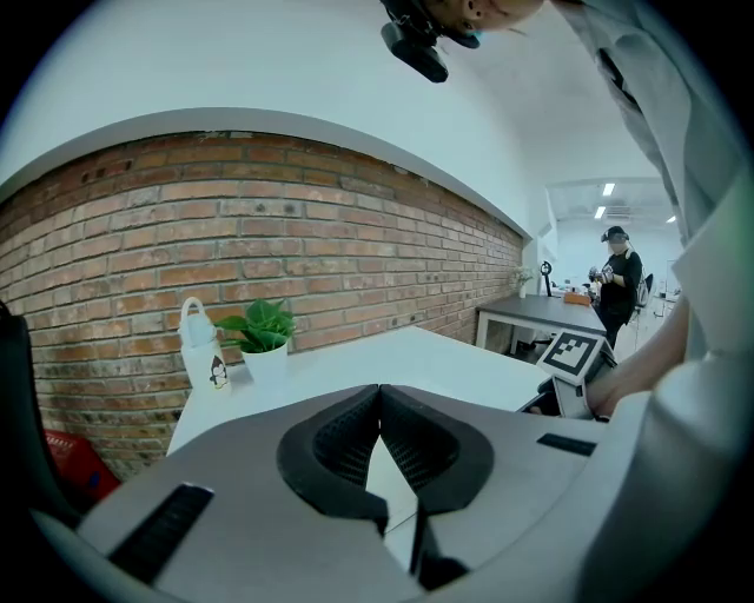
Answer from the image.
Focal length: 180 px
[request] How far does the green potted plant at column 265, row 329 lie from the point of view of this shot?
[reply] 34.0 centimeters
